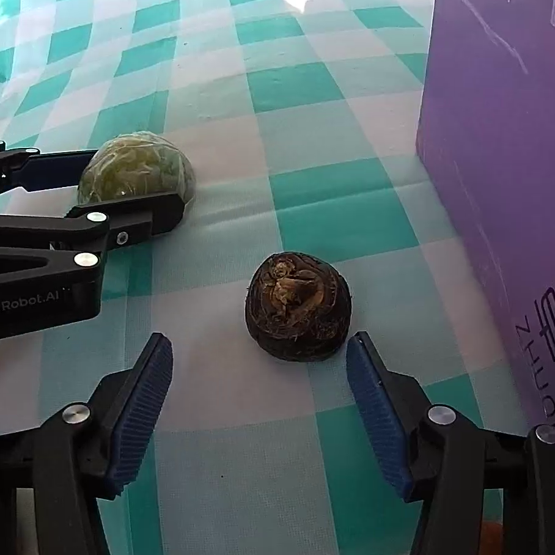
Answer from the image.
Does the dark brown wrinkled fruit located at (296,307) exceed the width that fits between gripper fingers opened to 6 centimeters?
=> No
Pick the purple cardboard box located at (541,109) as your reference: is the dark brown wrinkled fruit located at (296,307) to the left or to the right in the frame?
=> Left
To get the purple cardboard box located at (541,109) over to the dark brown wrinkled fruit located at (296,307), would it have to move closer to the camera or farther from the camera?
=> Farther
